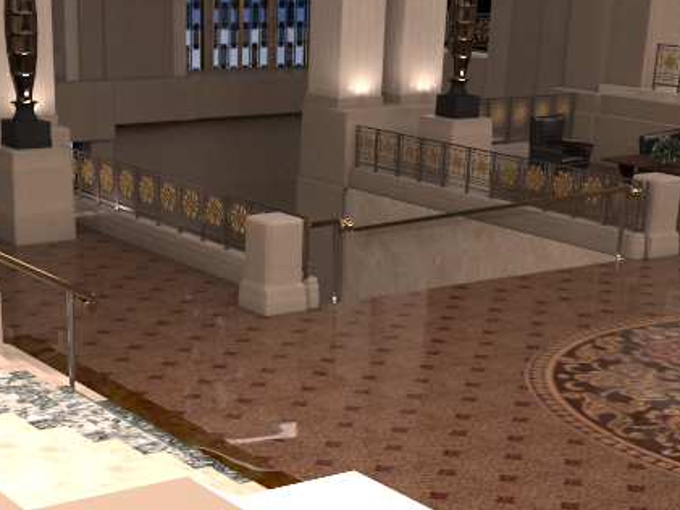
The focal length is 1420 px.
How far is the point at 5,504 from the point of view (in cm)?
567

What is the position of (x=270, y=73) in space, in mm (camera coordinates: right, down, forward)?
(-1262, -3166, 26548)

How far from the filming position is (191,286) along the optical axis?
13.6 m

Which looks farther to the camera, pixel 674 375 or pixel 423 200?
pixel 423 200

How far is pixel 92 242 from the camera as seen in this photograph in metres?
15.4

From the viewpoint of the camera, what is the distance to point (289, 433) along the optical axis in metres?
9.59

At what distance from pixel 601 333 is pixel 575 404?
2.09 m

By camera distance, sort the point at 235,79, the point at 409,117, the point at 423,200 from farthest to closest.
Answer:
the point at 235,79 > the point at 409,117 > the point at 423,200

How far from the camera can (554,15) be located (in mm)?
22883

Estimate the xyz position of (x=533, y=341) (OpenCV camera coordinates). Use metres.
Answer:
(1.62, 0.73, 12.11)

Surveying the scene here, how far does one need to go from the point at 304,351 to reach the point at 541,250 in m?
5.54

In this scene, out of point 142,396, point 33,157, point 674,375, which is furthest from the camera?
point 33,157

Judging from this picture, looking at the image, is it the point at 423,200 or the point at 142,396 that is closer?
the point at 142,396

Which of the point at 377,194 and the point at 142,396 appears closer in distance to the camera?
the point at 142,396

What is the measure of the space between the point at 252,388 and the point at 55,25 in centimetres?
1522

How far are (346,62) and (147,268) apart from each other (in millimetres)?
5951

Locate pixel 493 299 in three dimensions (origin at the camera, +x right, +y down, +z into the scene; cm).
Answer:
(142, 42, 1350)

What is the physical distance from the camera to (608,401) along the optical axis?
10.6 metres

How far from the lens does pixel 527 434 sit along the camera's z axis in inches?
383

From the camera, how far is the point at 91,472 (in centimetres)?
645

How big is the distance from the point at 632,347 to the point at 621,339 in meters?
0.25

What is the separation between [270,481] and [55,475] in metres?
2.82

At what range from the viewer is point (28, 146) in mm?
15164
